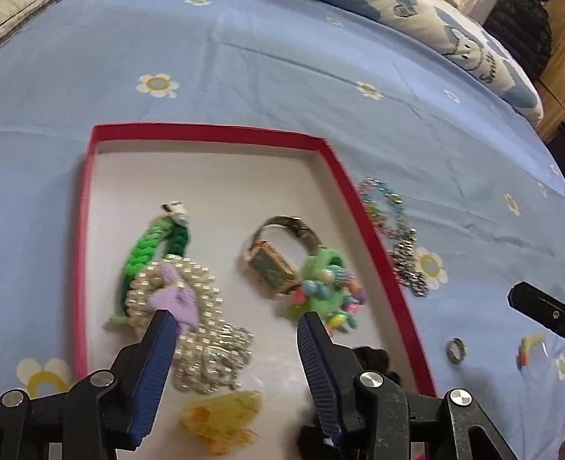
Tell me the distance from the camera to the black scrunchie near (324, 449). Give it in mm. Answer in JSON.

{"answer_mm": 147}

Give me the direct distance from the black scrunchie near (324, 449) to the bed near (251, 69). Give it in mm. Answer in JSON.

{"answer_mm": 406}

The spot at (331, 62) or the spot at (13, 41): which one is nearer the camera? Answer in JSON.

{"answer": "spot at (13, 41)"}

Which sits in front relative to the camera, the spot at (351, 194) or the spot at (330, 90)? Answer in JSON.

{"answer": "spot at (351, 194)"}

Ranking the bed near (251, 69) and the spot at (147, 272) by distance from the camera, which comes out farther? Answer in JSON.

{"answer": "bed near (251, 69)"}

Which object, the spot at (229, 416) or the spot at (476, 186), has more distance to the camera? Answer in JSON.

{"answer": "spot at (476, 186)"}

